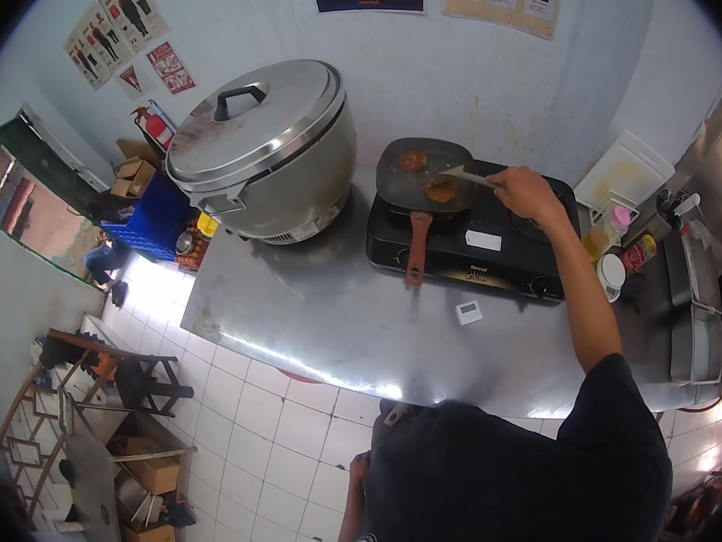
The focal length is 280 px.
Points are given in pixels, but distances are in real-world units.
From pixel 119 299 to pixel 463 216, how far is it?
318.1 centimetres

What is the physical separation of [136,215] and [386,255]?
173.7 cm

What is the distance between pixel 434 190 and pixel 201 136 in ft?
1.858

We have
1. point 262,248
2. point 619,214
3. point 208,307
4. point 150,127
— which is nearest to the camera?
point 619,214

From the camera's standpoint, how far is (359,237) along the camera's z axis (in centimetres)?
89.0

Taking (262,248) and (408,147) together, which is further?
(262,248)

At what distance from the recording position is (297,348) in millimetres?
718

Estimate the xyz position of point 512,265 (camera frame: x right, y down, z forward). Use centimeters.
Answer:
(36.7, -1.3, 60.1)

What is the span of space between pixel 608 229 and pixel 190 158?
41.62 inches

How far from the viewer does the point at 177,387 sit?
57.47 inches

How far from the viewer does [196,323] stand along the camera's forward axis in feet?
2.603

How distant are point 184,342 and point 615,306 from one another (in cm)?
245.0

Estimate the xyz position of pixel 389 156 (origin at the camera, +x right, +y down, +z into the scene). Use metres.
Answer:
(0.075, -0.300, 0.682)

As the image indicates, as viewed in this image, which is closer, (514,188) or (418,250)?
(514,188)

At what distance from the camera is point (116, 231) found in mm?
1478

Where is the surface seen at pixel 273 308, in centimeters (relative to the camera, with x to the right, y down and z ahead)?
(-26.0, 11.2, 78.8)

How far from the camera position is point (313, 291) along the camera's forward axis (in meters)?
0.793

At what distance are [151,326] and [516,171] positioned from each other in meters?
2.706

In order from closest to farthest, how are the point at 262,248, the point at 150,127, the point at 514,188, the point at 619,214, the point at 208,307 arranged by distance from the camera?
the point at 514,188, the point at 619,214, the point at 208,307, the point at 262,248, the point at 150,127

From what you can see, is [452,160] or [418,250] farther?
[452,160]

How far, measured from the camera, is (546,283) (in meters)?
0.580

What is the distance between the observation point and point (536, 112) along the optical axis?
0.665 m

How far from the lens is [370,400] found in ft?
4.466
